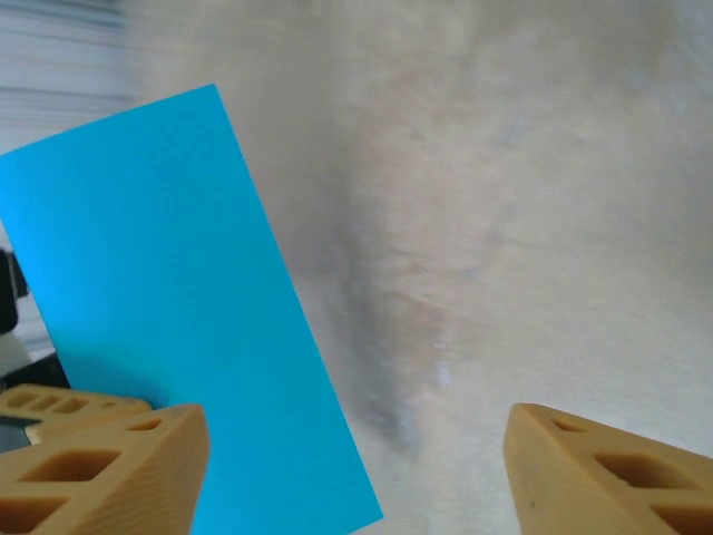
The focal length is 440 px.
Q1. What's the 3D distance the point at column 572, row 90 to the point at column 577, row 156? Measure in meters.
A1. I'd say 0.019 meters.

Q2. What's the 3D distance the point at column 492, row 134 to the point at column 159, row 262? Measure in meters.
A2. I'd say 0.132 meters.

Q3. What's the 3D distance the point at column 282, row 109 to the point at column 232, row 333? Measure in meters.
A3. I'd say 0.152 meters.

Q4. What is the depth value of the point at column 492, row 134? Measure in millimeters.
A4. Roughly 149 millimeters.

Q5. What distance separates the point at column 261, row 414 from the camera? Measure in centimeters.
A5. Maybe 17.7 centimeters.

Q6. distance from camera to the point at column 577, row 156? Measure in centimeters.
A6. 12.7 centimeters or so.

